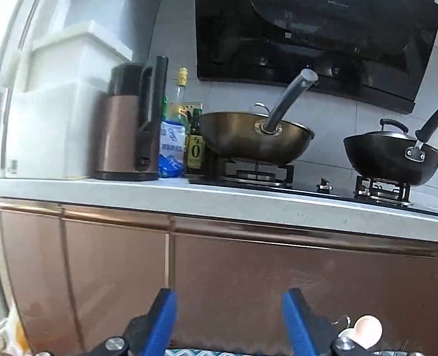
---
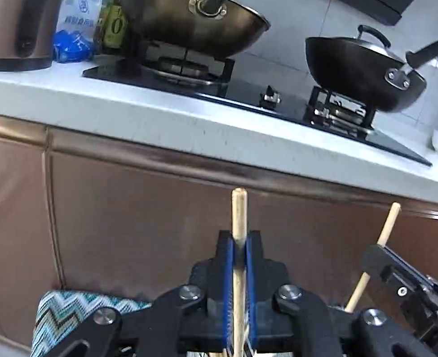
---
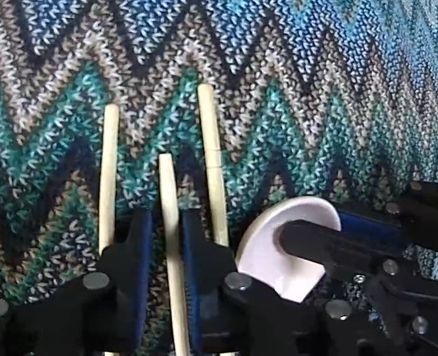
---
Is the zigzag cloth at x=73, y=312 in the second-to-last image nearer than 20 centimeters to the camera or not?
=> no
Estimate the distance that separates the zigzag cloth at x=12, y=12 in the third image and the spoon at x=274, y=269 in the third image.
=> Just about 15.3 centimeters.
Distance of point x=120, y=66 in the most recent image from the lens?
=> Depth: 11.8 centimeters.
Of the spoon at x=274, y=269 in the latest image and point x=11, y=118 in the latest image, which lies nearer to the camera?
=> Point x=11, y=118 in the latest image is in front.
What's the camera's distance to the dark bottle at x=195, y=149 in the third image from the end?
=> It's about 92.6 centimeters away.
